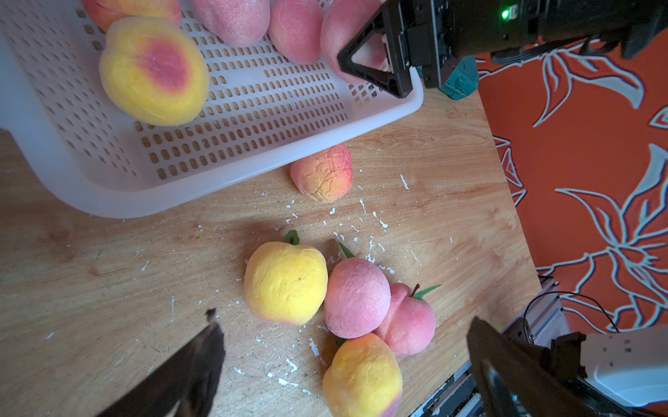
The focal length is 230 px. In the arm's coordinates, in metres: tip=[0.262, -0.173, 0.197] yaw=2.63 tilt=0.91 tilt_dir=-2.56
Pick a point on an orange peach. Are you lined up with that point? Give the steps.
Orange peach: pixel (321, 174)
Going straight down, the gripper lands at: (262, 306)
Offset right in the image: about 0.049 m
Offset up in the image: about 0.121 m
Image right, in the arm's axes = (cos(yaw), sin(yaw)) = (cos(2.63), sin(2.63)) = (-0.872, 0.490)
Image up, in the arm's axes = (-sin(yaw), cos(yaw)) = (-0.490, -0.872)
Move = offset right * image right + offset up * image up = 0.049 * (-0.872, 0.490) + 0.121 * (-0.490, -0.872) = (-0.102, -0.082) m
Target = tip + move = (0.262, -0.173) + (-0.102, -0.082) = (0.160, -0.255) m
Distance to move = sqrt((-0.102)^2 + (-0.082)^2) = 0.131 m
Lined up (within 0.02 m)? 0.131 >= 0.02, so no
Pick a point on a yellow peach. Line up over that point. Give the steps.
Yellow peach: pixel (154, 73)
Going straight down, the gripper lands at: (262, 306)
Offset right in the image: about -0.102 m
Offset up in the image: about 0.159 m
Image right, in the arm's axes = (cos(yaw), sin(yaw)) = (cos(2.63), sin(2.63)) = (-0.872, 0.490)
Image up, in the arm's axes = (-sin(yaw), cos(yaw)) = (-0.490, -0.872)
Move = offset right * image right + offset up * image up = -0.102 * (-0.872, 0.490) + 0.159 * (-0.490, -0.872) = (0.011, -0.189) m
Target = tip + move = (0.262, -0.173) + (0.011, -0.189) = (0.273, -0.362) m
Distance to move = sqrt(0.011^2 + (-0.189)^2) = 0.189 m
Lined up to begin with (within 0.02 m)? 0.189 >= 0.02, so no
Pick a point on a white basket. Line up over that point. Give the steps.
White basket: pixel (261, 107)
Going straight down, the gripper lands at: (262, 306)
Offset right in the image: about -0.011 m
Offset up in the image: about 0.212 m
Image right, in the arm's axes = (cos(yaw), sin(yaw)) = (cos(2.63), sin(2.63)) = (-0.872, 0.490)
Image up, in the arm's axes = (-sin(yaw), cos(yaw)) = (-0.490, -0.872)
Move = offset right * image right + offset up * image up = -0.011 * (-0.872, 0.490) + 0.212 * (-0.490, -0.872) = (-0.094, -0.190) m
Target = tip + move = (0.262, -0.173) + (-0.094, -0.190) = (0.168, -0.363) m
Distance to move = sqrt((-0.094)^2 + (-0.190)^2) = 0.212 m
Lined up to begin with (within 0.02 m)? 0.212 >= 0.02, so no
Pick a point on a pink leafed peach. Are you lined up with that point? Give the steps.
Pink leafed peach: pixel (295, 25)
Going straight down, the gripper lands at: (262, 306)
Offset right in the image: about 0.008 m
Offset up in the image: about 0.289 m
Image right, in the arm's axes = (cos(yaw), sin(yaw)) = (cos(2.63), sin(2.63)) = (-0.872, 0.490)
Image up, in the arm's axes = (-sin(yaw), cos(yaw)) = (-0.490, -0.872)
Move = offset right * image right + offset up * image up = 0.008 * (-0.872, 0.490) + 0.289 * (-0.490, -0.872) = (-0.149, -0.248) m
Target = tip + move = (0.262, -0.173) + (-0.149, -0.248) = (0.113, -0.421) m
Distance to move = sqrt((-0.149)^2 + (-0.248)^2) = 0.289 m
Lined up (within 0.02 m)? 0.289 >= 0.02, so no
